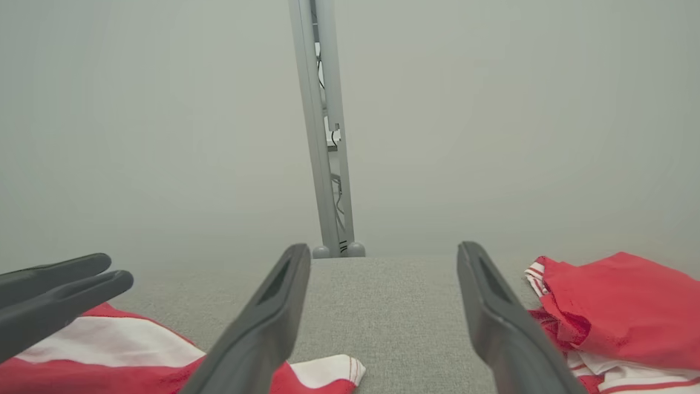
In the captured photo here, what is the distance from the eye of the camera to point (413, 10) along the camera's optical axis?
649mm

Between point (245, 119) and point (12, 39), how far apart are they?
0.462 metres

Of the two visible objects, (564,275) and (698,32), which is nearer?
(564,275)

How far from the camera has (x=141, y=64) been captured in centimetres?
72.5

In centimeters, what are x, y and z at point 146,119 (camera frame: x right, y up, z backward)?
(-39.8, 15.0, -75.9)

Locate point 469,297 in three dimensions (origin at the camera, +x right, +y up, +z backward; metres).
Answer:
(0.030, -0.025, -0.088)

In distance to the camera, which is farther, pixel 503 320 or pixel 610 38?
pixel 610 38

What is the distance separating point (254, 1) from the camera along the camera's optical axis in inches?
26.41

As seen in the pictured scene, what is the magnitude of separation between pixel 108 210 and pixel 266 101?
0.439 m

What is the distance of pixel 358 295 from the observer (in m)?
0.380

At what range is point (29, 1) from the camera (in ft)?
2.325

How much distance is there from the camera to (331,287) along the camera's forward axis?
40.2 cm

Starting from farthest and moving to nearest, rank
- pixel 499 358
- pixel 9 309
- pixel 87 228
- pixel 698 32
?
pixel 87 228 → pixel 698 32 → pixel 9 309 → pixel 499 358

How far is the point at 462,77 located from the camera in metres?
0.672

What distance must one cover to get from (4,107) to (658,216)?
1.353 metres

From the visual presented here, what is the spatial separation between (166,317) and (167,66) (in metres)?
0.528

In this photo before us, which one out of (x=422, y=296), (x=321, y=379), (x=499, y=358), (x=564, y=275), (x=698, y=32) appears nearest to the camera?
(x=499, y=358)

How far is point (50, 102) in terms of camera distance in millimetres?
768

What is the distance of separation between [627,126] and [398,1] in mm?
482

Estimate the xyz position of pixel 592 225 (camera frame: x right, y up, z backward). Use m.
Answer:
(0.506, -0.059, -0.723)

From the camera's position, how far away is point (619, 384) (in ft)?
0.681

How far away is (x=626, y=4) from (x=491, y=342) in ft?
2.520
